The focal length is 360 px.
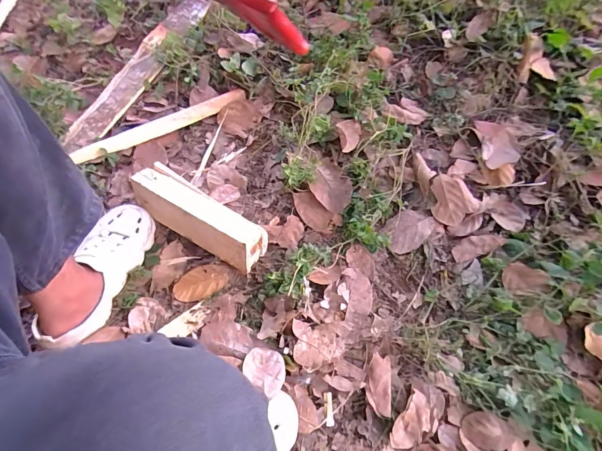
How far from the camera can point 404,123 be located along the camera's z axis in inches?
31.58

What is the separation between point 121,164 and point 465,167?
763mm

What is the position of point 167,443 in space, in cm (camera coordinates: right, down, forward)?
(-5.5, 9.0, 14.5)

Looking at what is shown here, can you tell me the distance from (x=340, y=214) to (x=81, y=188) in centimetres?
44.7

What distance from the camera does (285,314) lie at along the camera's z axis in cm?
60.4

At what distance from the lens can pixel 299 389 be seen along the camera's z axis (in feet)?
1.876

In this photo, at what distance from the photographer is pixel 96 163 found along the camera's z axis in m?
0.779

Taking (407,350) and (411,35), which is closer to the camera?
(407,350)

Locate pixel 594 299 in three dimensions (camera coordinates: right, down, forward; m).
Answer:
(0.481, 0.121, 0.590)

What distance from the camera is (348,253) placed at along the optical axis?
2.230ft

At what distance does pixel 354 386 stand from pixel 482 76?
81.9 centimetres

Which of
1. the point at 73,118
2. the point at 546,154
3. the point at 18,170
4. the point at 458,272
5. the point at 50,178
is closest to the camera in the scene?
the point at 18,170

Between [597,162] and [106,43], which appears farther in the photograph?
[106,43]

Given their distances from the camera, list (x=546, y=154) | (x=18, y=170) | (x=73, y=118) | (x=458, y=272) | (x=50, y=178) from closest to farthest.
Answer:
(x=18, y=170) → (x=50, y=178) → (x=458, y=272) → (x=546, y=154) → (x=73, y=118)

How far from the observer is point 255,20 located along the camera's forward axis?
0.425 m

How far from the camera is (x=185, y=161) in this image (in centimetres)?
81.3

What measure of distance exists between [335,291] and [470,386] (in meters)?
0.252

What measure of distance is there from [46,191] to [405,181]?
619 millimetres

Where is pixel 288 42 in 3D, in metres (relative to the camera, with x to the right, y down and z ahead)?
(-0.016, -0.226, 0.439)

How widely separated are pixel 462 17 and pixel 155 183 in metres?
0.916

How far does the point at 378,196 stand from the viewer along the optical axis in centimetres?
69.6

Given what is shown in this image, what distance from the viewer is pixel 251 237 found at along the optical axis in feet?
2.034

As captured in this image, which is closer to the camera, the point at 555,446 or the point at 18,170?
the point at 18,170
